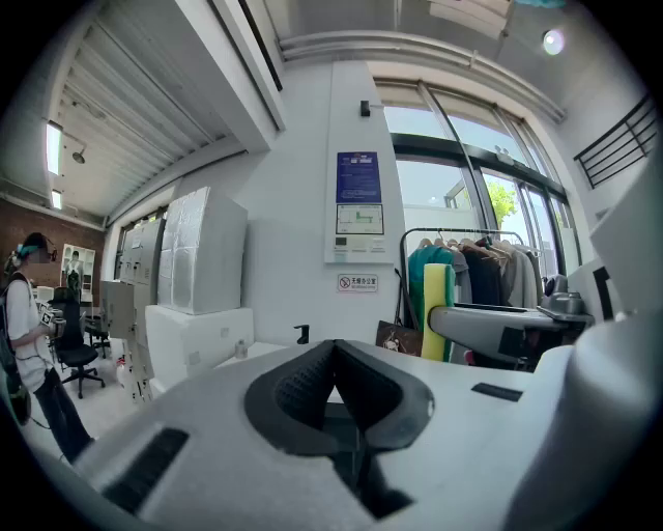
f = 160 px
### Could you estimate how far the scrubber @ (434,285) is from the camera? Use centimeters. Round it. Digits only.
12

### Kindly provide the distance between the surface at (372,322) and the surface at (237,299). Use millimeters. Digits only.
872

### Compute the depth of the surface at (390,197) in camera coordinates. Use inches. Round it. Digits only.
38

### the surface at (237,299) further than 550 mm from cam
yes

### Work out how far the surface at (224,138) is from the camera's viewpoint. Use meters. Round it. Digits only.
1.18

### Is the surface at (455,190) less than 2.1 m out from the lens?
yes

